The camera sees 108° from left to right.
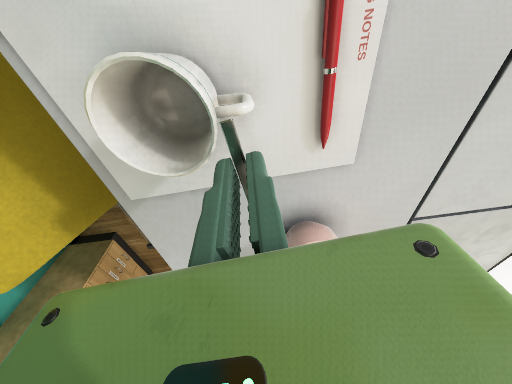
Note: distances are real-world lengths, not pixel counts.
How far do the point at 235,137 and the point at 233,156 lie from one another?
13mm

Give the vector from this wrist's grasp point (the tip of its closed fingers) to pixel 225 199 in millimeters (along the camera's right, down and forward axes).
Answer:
(-4, 31, -52)

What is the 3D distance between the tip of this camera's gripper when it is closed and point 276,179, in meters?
0.115

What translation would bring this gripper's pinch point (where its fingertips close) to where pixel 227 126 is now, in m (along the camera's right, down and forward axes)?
(-0.006, -0.011, -0.036)

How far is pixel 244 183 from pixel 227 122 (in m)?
0.044

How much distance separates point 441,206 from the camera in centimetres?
31.0

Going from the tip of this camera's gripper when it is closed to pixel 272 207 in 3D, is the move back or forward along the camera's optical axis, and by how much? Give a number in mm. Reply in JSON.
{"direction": "back", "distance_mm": 65}

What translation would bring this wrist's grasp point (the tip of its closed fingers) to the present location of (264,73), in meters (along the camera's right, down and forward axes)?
(0.018, -0.081, 0.027)

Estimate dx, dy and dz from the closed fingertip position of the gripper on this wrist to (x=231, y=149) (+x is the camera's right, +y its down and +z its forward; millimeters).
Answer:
(-5, 0, -27)

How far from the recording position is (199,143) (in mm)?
174

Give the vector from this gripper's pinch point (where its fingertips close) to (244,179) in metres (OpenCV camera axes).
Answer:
(0.002, 0.018, -0.011)

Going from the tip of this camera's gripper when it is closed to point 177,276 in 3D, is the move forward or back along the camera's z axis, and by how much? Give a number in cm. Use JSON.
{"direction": "back", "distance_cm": 9.3}

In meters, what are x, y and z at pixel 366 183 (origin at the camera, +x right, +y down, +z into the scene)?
(0.158, -0.012, 0.267)

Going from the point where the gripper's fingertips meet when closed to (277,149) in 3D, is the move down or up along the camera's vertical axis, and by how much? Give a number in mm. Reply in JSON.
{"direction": "up", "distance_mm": 23}

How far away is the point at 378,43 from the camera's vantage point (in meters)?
0.162

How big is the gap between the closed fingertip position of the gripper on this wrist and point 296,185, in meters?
0.136

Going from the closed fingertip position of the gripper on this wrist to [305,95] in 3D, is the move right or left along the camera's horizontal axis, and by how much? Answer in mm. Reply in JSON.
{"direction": "right", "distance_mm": 59}

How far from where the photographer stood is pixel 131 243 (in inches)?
57.77

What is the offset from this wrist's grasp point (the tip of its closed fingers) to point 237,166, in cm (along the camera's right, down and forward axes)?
(-0.2, 1.0, -1.9)
